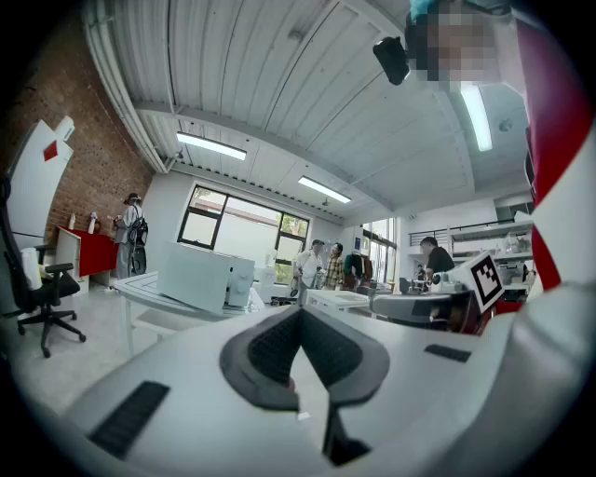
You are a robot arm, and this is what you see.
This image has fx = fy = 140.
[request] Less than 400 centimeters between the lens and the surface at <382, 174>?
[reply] yes
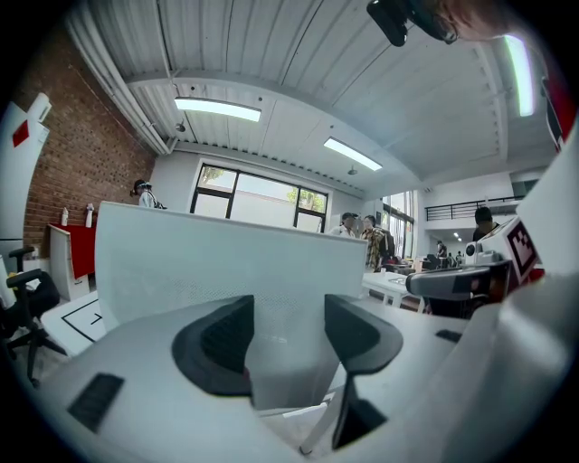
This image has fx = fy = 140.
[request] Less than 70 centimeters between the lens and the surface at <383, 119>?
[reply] no
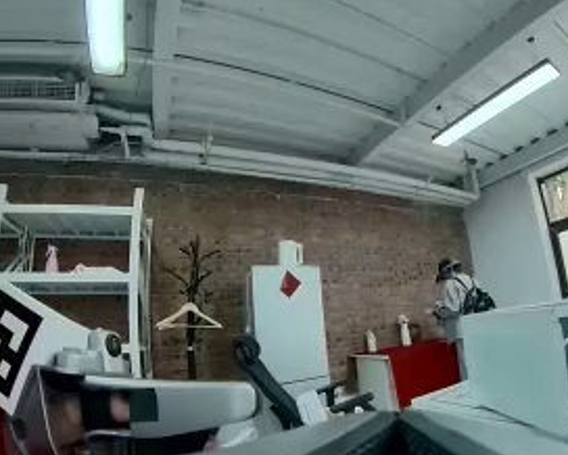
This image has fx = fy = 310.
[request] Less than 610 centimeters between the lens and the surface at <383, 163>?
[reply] yes
